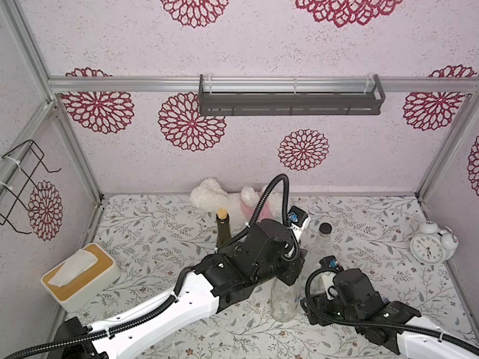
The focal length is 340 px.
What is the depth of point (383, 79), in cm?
93.7
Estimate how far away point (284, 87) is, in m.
0.94
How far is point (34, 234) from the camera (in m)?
0.93
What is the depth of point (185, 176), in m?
1.21
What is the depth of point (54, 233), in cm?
101.8
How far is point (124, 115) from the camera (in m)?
1.04
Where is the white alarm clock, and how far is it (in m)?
(432, 244), 0.999 m
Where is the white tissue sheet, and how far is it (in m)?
(80, 260), 0.990 m
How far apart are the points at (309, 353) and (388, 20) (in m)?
0.85
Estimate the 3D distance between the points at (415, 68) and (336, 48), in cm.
22.9
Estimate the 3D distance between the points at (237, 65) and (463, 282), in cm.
93.1
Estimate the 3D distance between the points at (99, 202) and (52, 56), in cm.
50.2
